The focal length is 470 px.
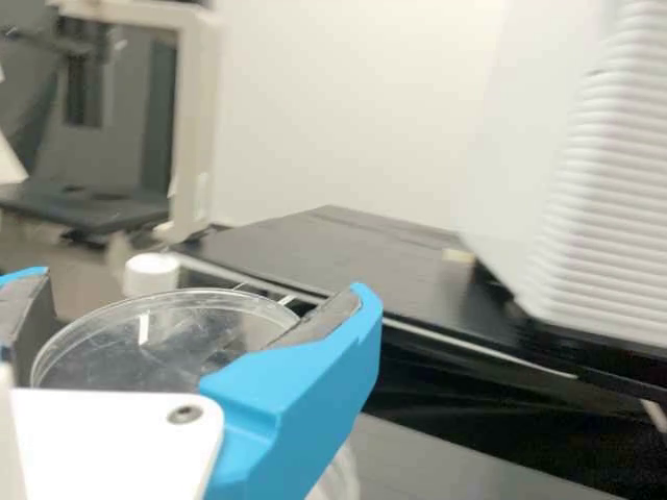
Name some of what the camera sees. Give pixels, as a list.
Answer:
- lid (156, 338)
- dish (343, 479)

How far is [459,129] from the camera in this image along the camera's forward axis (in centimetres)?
104.2

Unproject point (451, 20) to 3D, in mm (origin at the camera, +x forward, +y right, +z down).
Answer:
(1007, 253, -488)

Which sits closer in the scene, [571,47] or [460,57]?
[571,47]

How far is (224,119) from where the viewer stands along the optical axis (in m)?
1.218

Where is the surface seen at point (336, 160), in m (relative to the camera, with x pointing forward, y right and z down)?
(1.145, 0.007, -0.216)

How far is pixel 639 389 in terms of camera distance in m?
0.358

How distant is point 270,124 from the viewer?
3.869 feet

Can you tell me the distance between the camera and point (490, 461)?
0.760ft

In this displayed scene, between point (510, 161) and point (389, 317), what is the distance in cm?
20.1

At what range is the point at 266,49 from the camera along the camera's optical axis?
1.150 metres

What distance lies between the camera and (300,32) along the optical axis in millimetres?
1115

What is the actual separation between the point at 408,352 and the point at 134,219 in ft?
1.495

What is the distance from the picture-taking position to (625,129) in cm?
28.8

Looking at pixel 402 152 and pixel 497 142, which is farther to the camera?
pixel 402 152

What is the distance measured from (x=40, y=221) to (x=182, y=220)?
0.152m

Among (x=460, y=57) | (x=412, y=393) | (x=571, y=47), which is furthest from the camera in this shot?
(x=460, y=57)

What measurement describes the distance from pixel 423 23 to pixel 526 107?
0.679m
